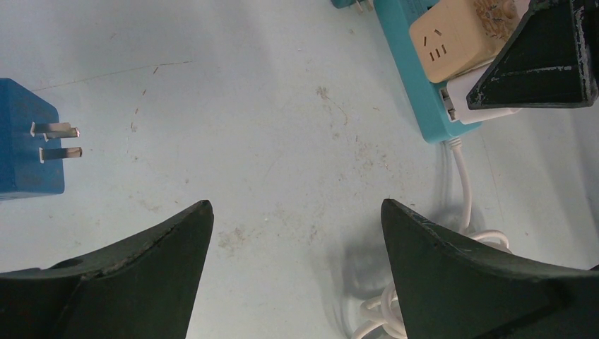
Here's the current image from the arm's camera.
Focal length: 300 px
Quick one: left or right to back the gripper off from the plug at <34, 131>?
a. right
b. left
a
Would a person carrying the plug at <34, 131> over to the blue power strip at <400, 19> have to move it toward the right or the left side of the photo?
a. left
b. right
b
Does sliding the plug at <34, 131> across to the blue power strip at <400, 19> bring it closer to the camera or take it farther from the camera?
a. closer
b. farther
b
